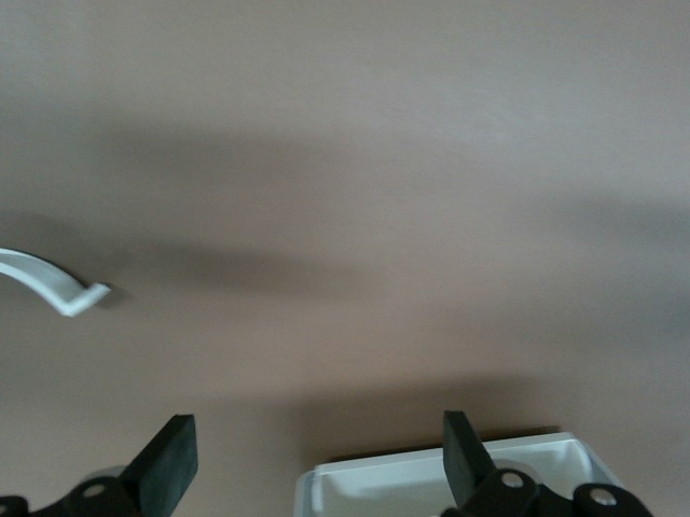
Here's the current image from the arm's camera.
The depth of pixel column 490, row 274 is 355 mm.
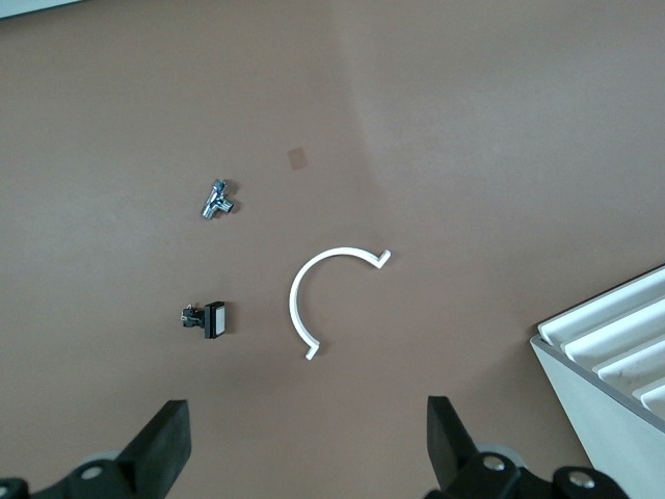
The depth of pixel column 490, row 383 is 607 mm.
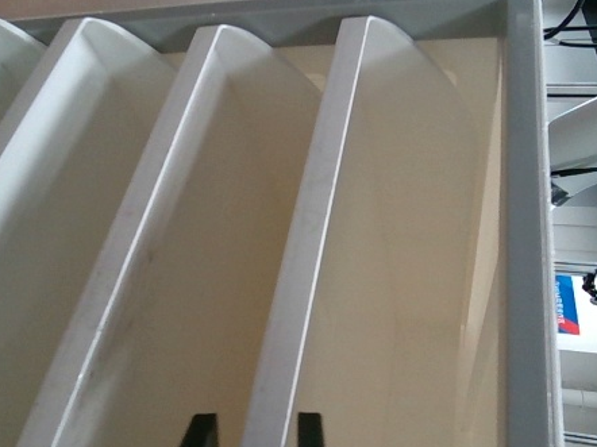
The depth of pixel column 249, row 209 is 242 mm.
